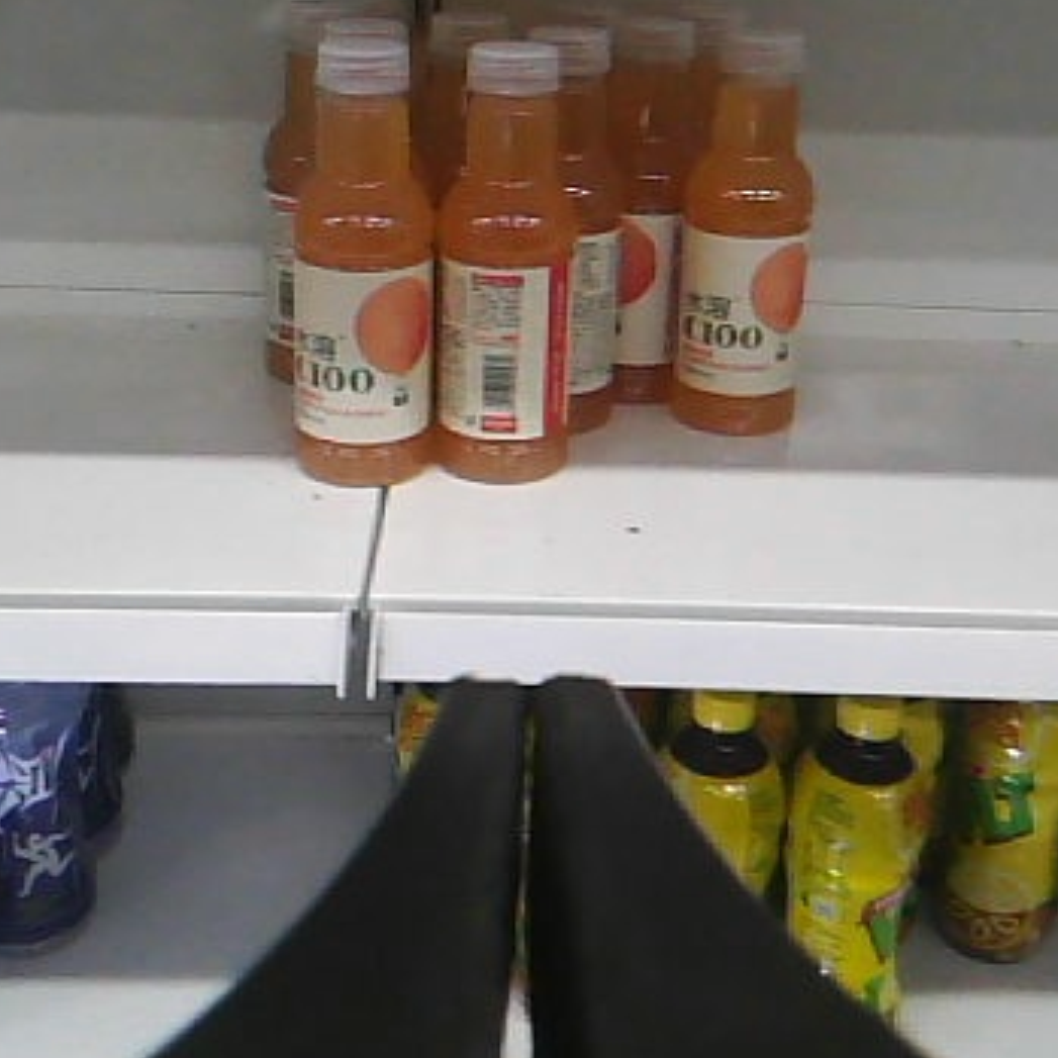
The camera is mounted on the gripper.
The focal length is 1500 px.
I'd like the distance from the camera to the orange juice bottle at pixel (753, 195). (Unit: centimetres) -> 71.9cm
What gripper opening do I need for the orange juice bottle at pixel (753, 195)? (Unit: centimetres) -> 5.8cm
